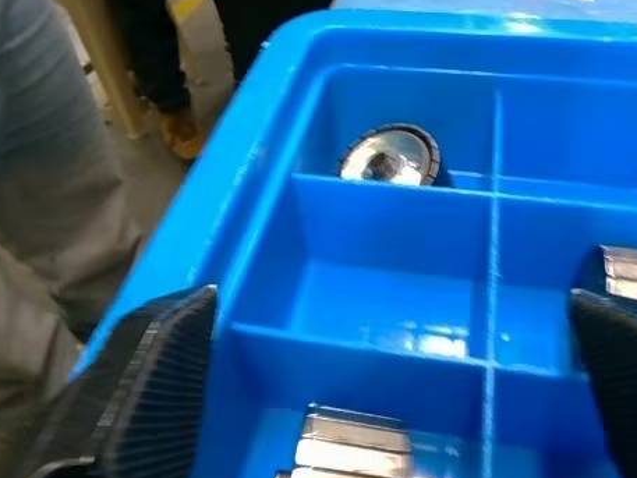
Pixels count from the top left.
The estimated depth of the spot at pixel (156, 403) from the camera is 7.0 cm.
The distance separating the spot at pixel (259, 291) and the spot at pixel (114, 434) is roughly 6.8 cm.
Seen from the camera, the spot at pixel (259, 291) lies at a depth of 12.8 cm.
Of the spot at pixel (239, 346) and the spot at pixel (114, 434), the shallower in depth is the spot at pixel (114, 434).
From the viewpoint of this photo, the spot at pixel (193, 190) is 12.6 cm away.
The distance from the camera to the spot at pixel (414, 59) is 15.7 cm.
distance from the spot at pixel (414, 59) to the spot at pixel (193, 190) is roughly 7.5 cm
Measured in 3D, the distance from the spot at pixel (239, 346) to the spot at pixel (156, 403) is 4.6 cm.
